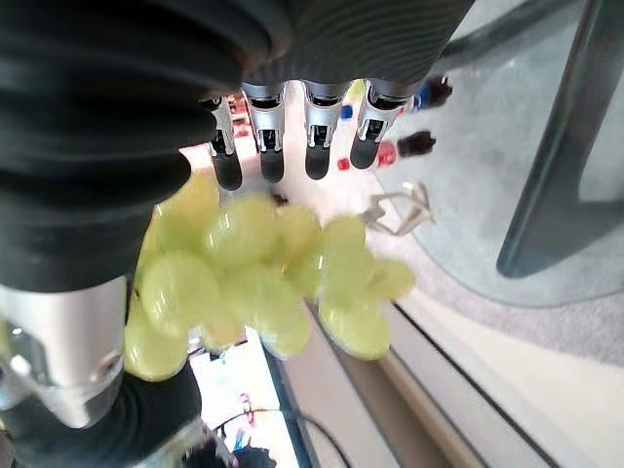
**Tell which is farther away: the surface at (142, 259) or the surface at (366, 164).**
the surface at (366, 164)

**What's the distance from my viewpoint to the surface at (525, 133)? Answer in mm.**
519 mm

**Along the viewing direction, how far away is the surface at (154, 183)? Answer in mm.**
56 mm

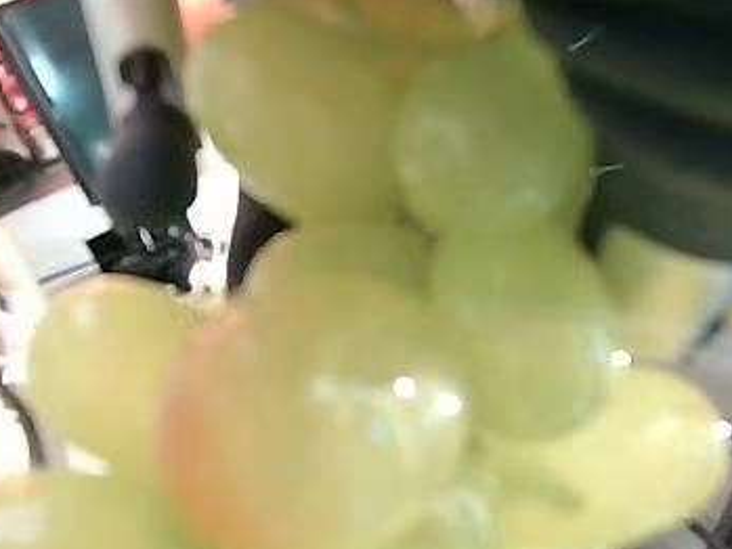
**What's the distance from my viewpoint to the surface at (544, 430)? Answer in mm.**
72 mm

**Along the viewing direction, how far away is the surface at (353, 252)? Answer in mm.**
72 mm

